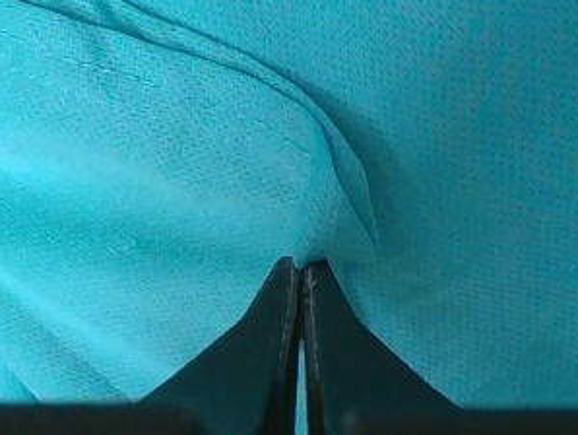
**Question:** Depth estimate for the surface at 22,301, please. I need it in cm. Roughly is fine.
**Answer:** 19 cm

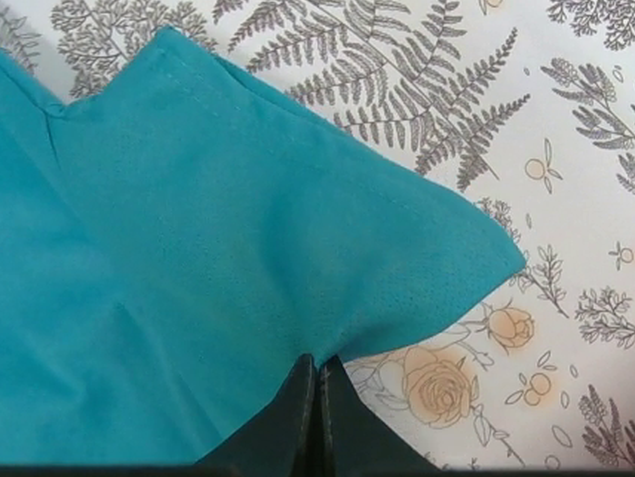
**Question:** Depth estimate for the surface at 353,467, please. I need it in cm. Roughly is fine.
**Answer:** 8 cm

